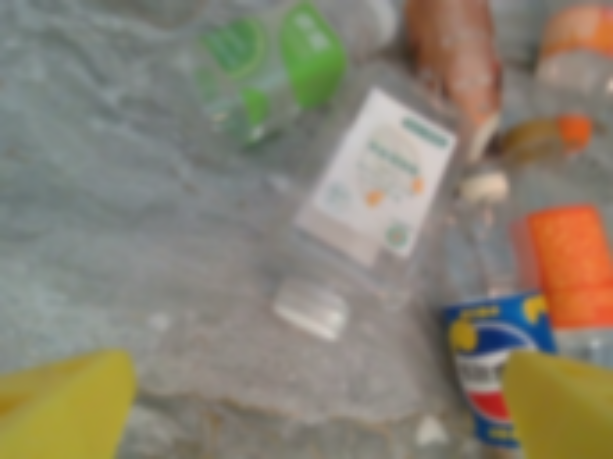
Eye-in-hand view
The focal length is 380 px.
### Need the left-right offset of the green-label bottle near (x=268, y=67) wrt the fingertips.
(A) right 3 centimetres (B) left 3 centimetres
B

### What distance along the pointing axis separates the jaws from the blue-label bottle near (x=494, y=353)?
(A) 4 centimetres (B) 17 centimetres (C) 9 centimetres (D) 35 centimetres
C

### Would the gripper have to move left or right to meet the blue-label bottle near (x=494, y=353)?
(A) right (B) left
A

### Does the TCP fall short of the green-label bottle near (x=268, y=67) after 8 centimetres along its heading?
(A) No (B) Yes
B

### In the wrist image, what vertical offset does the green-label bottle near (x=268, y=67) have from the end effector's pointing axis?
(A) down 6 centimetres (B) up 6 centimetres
B

